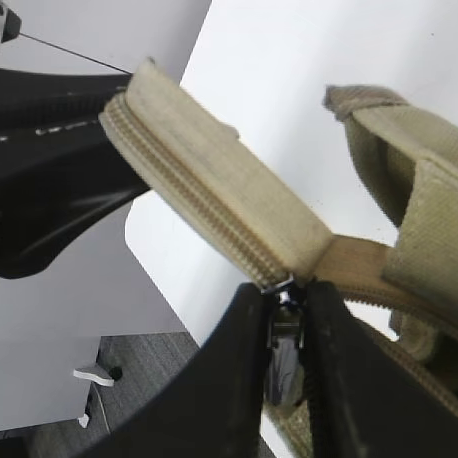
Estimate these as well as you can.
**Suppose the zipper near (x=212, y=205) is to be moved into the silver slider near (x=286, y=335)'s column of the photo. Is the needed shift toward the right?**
yes

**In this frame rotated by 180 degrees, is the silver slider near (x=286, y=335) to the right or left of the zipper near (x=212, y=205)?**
left

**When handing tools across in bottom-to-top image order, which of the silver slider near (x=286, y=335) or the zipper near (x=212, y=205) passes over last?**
the zipper

